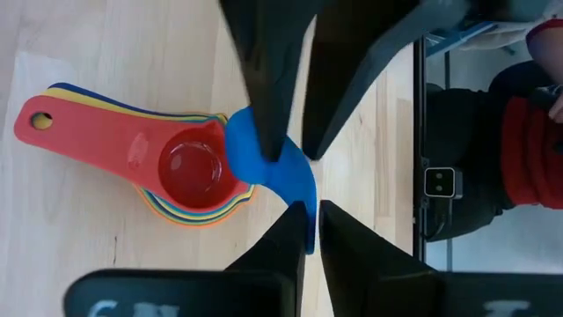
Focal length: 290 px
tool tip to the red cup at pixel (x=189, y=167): 0.127 m
